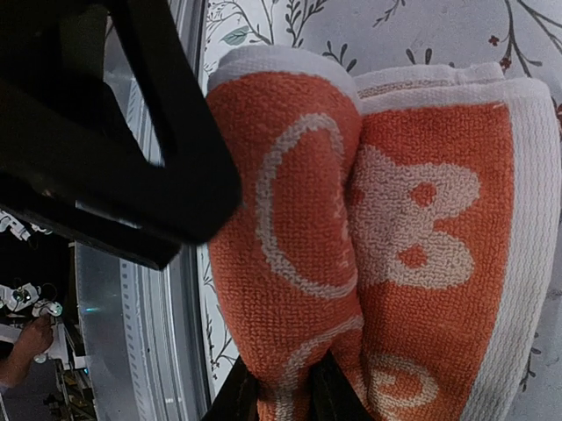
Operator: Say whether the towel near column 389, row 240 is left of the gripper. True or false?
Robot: false
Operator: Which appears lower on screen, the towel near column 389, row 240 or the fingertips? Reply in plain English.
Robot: In the image, the fingertips appear lower than the towel near column 389, row 240.
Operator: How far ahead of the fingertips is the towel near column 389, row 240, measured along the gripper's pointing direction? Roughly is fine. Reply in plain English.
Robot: In the pointing direction, the distance still to close between the jaws and the towel near column 389, row 240 is 1cm.
